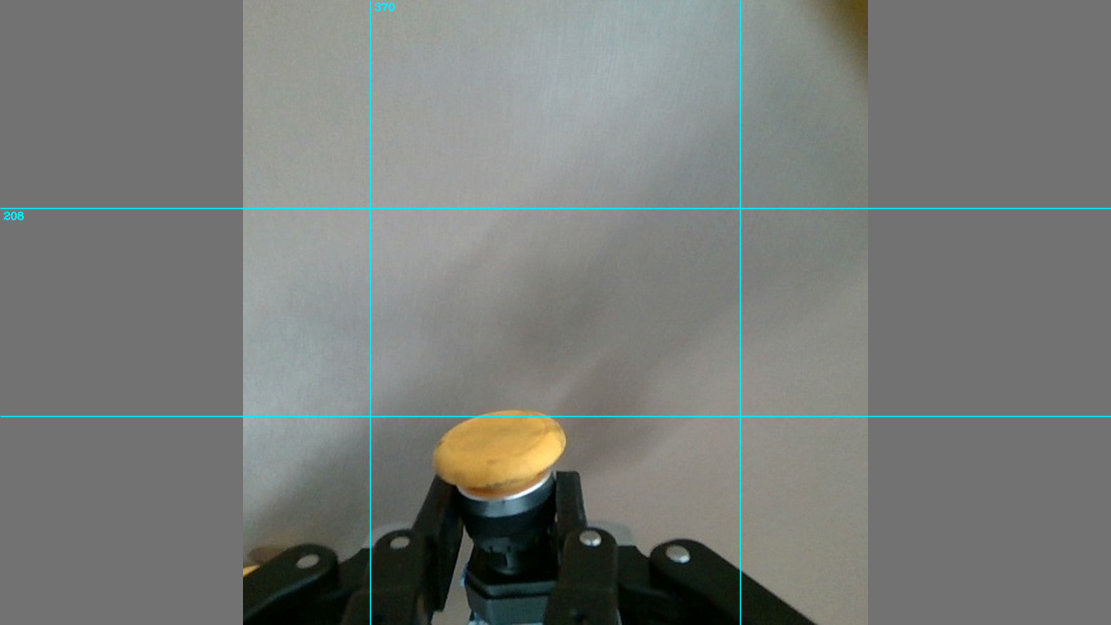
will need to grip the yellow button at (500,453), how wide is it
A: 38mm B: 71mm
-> A
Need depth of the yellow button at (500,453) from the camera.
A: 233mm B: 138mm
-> B
